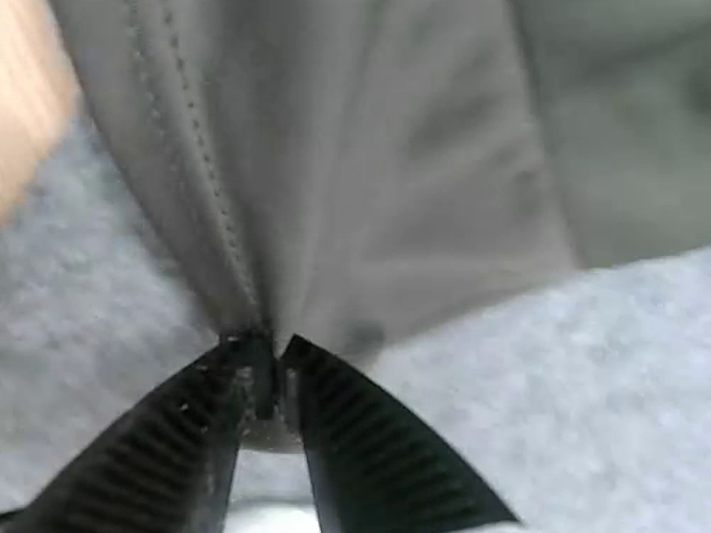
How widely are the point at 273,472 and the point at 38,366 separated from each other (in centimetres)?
7.7

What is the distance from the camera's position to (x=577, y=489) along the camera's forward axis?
0.25 metres

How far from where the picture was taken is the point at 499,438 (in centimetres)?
21.4

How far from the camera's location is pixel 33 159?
0.393 feet

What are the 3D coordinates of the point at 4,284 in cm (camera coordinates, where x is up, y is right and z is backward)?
(-0.4, -7.4, -13.2)

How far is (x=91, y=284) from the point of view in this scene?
139 mm

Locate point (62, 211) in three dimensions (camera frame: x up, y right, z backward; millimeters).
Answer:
(11, -60, -128)

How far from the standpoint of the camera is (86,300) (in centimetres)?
14.1

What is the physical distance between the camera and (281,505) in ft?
0.66

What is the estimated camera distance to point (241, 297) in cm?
14.0

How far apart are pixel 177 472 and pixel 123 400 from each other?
0.07 m

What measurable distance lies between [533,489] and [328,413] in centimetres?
15.8

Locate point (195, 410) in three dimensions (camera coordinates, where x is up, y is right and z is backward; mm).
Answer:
(-24, -27, -106)

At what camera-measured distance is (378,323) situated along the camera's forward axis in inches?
6.52

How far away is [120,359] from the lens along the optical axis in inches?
6.02

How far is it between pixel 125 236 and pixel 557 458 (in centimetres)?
17.2

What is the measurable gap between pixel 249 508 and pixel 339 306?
0.08 meters
